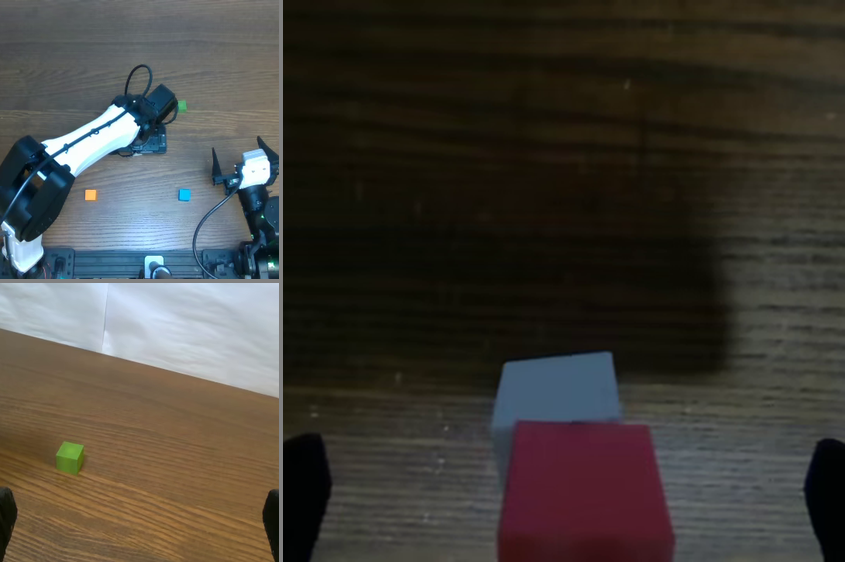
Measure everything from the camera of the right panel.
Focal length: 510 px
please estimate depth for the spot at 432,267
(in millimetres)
It's 113 mm away.

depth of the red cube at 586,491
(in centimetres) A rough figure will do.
I'd estimate 8 cm.

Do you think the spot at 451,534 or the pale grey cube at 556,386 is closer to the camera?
the pale grey cube at 556,386

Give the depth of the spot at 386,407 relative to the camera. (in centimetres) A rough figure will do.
The camera is 12 cm from the spot at 386,407.

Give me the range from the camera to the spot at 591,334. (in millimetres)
118 mm or so.

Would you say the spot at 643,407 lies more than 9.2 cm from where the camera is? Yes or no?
yes

